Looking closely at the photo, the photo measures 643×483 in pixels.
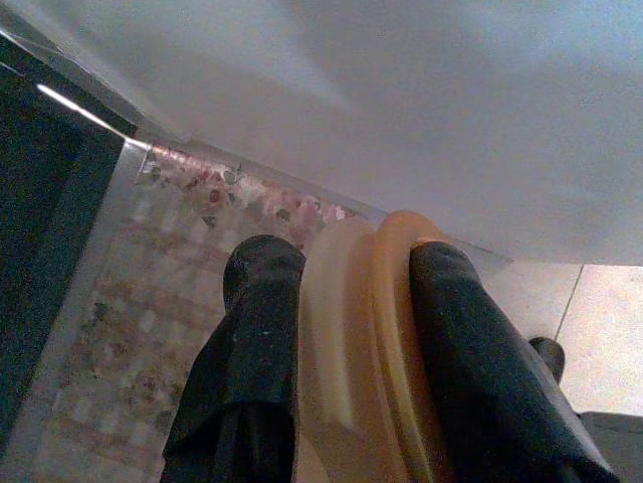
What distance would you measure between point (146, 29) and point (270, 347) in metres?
0.258

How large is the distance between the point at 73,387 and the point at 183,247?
11.46 inches

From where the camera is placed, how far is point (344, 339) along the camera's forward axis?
66mm

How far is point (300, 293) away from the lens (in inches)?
2.89

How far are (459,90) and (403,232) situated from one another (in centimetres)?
11.6

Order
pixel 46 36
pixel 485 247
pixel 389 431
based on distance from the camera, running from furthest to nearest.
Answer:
pixel 485 247, pixel 46 36, pixel 389 431

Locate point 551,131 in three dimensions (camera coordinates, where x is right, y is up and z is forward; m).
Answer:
(0.100, 0.049, 0.181)

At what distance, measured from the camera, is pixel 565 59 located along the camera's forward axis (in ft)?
0.432

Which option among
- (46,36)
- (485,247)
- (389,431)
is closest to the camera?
(389,431)

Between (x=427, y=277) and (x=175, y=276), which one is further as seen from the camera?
(x=175, y=276)

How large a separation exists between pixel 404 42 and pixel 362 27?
0.017m

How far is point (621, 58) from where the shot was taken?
0.122 metres

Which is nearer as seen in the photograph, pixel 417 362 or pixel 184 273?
pixel 417 362

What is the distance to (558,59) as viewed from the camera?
0.133m

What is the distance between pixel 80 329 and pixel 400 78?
0.674m

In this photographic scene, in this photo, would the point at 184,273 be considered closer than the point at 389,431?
No

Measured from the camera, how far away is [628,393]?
0.639m

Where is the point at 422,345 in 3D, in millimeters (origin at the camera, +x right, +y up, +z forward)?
(15, -17, 64)

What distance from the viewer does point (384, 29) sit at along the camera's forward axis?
15.2cm

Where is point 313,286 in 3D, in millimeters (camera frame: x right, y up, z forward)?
(-2, -8, 74)

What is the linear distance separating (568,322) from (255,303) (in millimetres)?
709

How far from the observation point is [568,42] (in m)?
0.124

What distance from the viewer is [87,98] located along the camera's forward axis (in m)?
0.519
